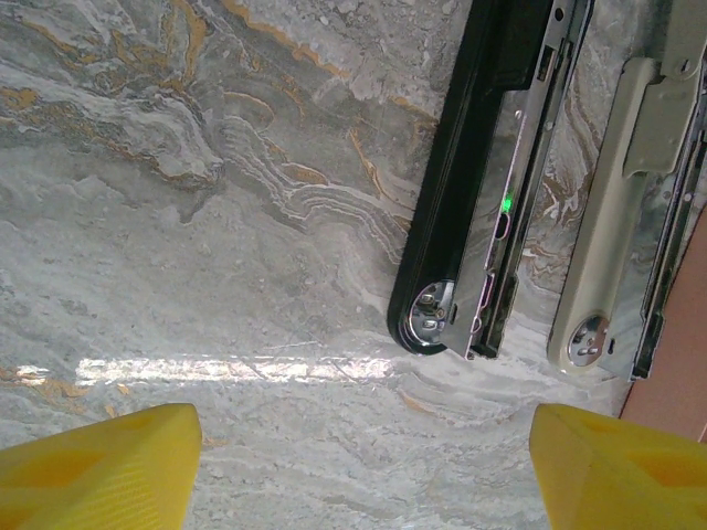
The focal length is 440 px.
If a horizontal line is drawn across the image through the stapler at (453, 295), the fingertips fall below it.
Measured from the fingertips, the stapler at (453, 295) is 8.0 cm away.
